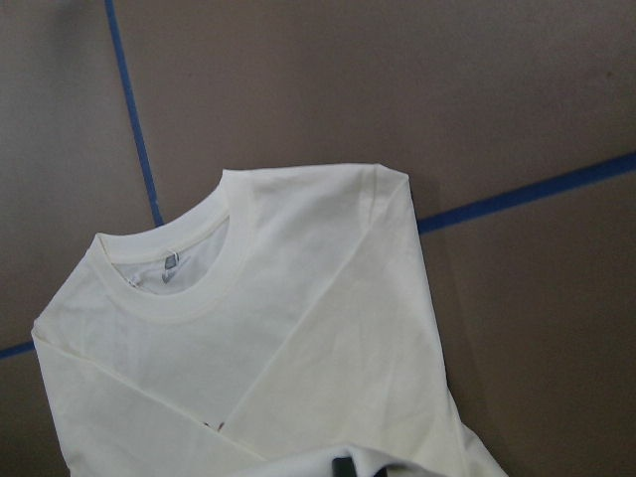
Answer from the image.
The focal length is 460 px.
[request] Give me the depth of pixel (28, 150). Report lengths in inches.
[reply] 20 inches
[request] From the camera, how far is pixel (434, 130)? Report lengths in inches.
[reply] 12 inches
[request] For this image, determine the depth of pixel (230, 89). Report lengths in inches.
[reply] 15 inches
